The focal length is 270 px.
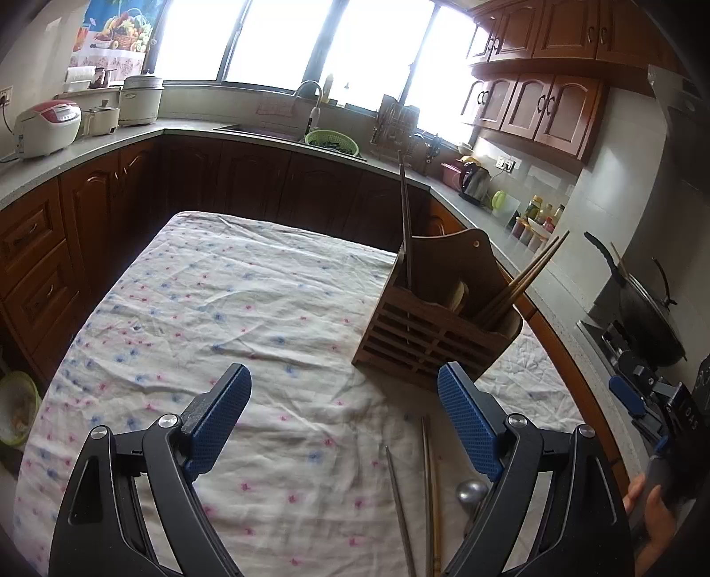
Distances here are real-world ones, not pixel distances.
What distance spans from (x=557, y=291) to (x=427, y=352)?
2.318 feet

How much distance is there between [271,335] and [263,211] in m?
1.170

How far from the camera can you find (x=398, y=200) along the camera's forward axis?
1.324 metres

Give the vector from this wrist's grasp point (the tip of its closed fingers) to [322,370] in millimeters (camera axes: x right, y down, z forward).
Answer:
(-21, 51, 158)

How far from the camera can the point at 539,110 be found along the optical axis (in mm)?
802

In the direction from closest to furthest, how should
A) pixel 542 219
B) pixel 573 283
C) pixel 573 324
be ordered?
1. pixel 573 324
2. pixel 573 283
3. pixel 542 219

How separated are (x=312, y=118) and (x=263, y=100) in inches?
14.72

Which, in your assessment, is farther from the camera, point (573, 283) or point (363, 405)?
point (573, 283)

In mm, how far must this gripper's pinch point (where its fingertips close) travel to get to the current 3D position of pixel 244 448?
142

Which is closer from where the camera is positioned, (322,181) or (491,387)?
(491,387)

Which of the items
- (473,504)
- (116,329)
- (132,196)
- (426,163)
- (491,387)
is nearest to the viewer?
(473,504)

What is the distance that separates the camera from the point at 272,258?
1.410ft

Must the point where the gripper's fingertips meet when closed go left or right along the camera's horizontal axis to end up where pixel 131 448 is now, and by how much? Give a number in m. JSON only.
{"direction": "left", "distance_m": 0.064}

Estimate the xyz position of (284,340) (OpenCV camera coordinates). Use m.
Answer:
(-0.065, 0.056, 0.305)

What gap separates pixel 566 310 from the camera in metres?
0.567

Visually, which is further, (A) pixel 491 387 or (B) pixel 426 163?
(B) pixel 426 163

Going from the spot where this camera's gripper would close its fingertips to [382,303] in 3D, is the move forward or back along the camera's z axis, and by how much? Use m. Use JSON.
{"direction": "forward", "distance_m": 0.130}

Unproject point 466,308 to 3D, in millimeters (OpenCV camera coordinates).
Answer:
(141, 19, 287)

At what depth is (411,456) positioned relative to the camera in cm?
23.0

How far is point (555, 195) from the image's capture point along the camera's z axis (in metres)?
1.016

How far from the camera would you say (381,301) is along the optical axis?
25.9 cm

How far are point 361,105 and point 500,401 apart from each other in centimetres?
195.8

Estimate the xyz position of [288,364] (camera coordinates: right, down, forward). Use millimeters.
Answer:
(-57, 78, 281)

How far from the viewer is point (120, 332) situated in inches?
9.00

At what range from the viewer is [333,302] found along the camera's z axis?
0.386 metres

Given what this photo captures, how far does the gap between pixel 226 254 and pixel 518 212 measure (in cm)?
149.0

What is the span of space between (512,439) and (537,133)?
1369mm
